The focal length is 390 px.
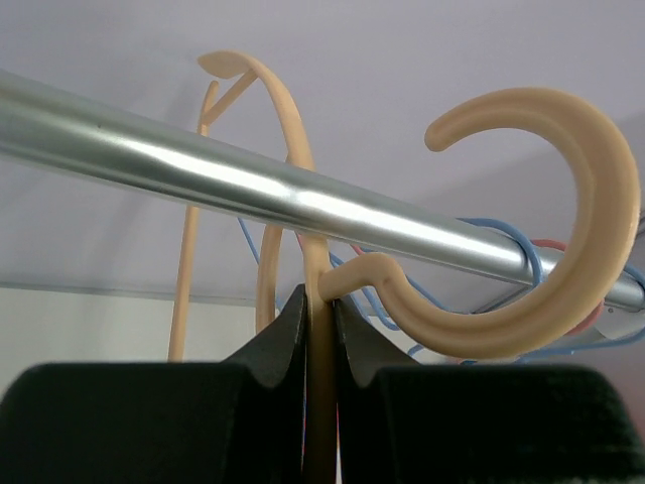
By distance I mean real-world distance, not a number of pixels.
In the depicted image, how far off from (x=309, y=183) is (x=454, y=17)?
31.3 cm

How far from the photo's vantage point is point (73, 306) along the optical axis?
54.6cm

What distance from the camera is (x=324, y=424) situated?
0.344 feet

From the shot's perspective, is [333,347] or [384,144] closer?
[333,347]

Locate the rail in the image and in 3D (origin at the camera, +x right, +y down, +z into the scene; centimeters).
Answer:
(252, 182), at (-2.0, -1.7, 10.7)

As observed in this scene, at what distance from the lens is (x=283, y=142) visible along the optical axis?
412 mm

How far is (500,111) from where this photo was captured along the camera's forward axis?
9.8cm

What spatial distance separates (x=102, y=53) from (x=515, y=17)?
1.172 ft

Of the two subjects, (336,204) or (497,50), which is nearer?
(336,204)

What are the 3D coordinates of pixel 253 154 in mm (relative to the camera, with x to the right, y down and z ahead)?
(-21, -26, 111)

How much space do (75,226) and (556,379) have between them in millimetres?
529

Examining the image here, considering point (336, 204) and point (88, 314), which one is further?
point (88, 314)

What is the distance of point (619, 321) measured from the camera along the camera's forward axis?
0.246 m

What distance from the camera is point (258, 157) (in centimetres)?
11.1

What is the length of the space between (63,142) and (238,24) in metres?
0.269

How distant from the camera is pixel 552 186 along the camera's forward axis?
604mm

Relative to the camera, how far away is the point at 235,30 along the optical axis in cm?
31.3

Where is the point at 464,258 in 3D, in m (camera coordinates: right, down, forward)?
(0.053, 0.005, 0.150)
